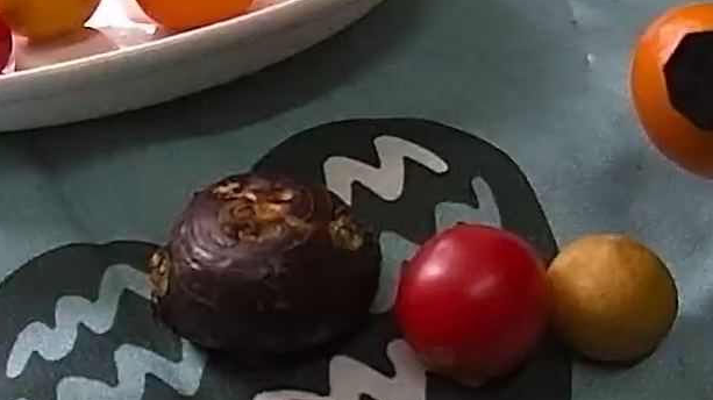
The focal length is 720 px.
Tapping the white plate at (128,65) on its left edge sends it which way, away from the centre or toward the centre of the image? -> toward the centre
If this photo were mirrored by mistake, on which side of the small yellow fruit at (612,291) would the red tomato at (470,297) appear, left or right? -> right
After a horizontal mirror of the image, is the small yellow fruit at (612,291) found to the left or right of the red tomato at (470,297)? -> left
